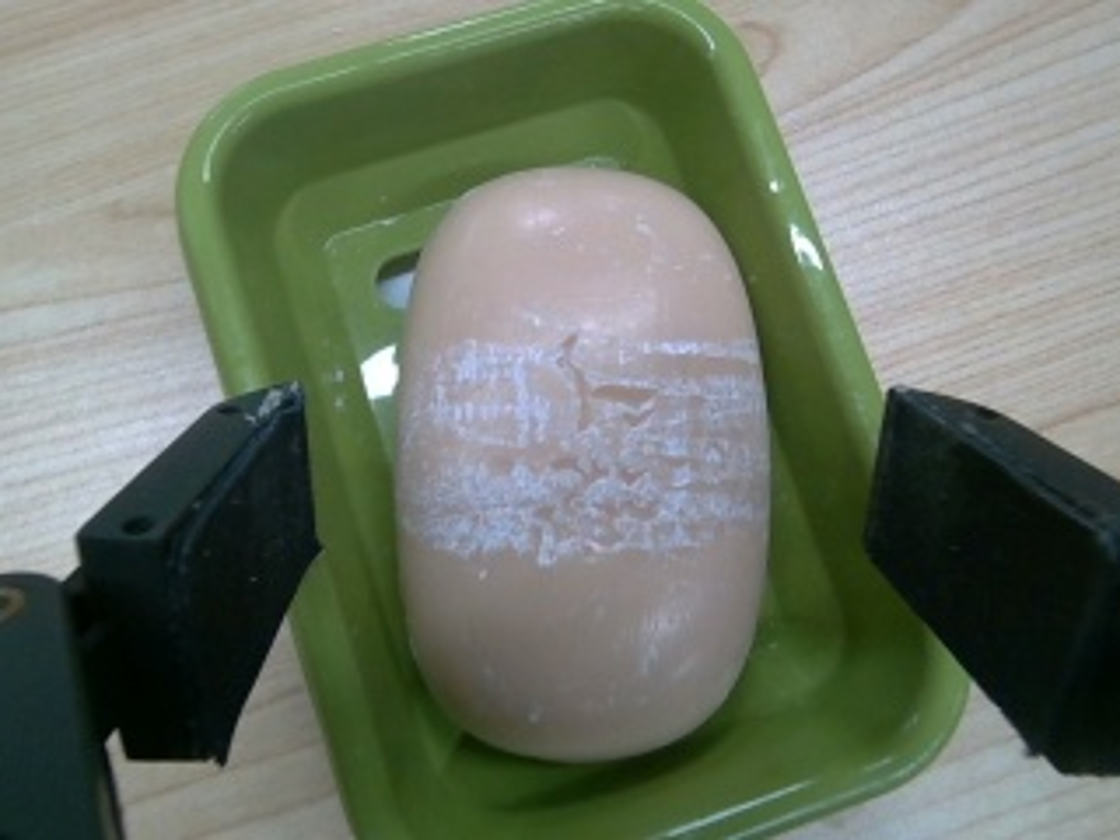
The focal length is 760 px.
Could you work out how the soap bar at (x=582, y=400) must move to reach the green soap dish at (x=337, y=152), in terms of the camera's left/right, up/down and forward/back? Roughly is fine.
=> left 4 centimeters / up 4 centimeters / forward 2 centimeters
Is the soap bar at (x=582, y=400) less wide than 4 centimeters? Yes or no?
=> no
